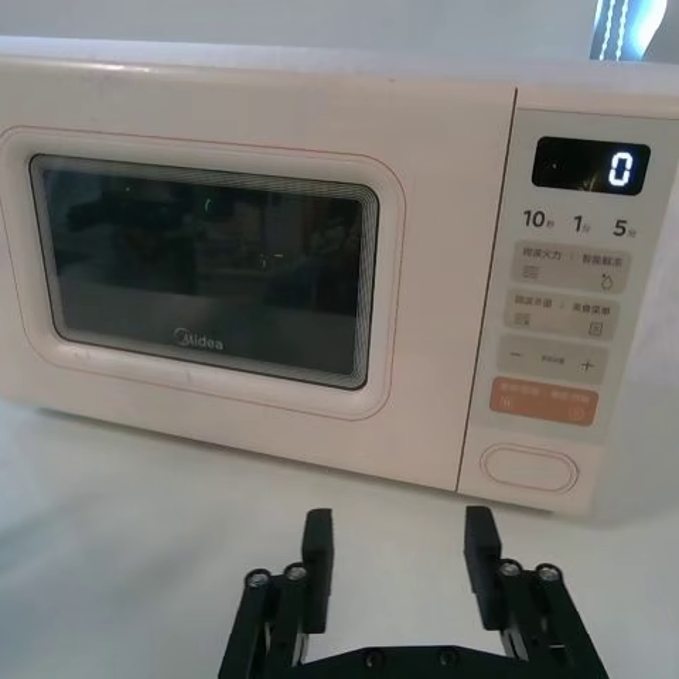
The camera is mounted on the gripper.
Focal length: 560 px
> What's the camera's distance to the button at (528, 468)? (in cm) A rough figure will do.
34 cm
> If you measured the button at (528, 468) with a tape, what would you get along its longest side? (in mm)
58 mm
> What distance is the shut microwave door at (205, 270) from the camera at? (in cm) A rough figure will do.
35 cm
